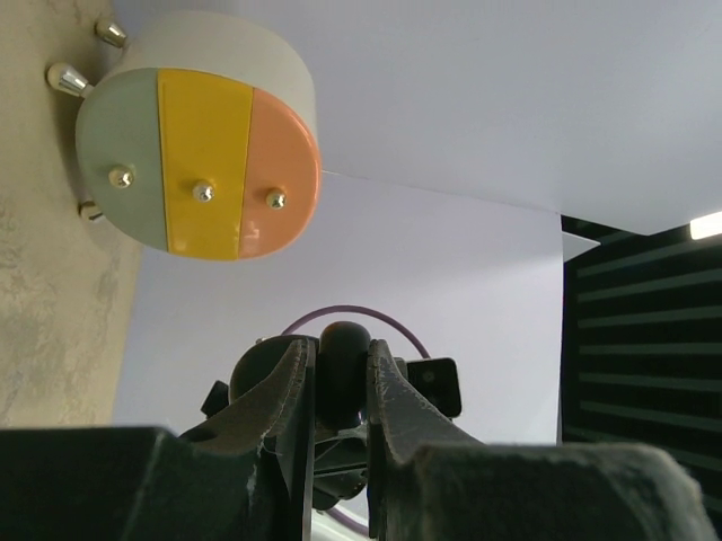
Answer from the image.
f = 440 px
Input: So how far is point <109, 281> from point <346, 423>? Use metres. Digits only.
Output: 0.602
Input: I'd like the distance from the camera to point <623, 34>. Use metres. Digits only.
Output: 0.533
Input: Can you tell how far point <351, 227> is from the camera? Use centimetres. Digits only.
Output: 92.8
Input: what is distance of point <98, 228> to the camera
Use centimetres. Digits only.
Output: 54.8
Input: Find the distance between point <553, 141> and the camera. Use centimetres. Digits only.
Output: 77.4
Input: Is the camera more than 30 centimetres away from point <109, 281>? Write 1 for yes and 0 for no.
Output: 1
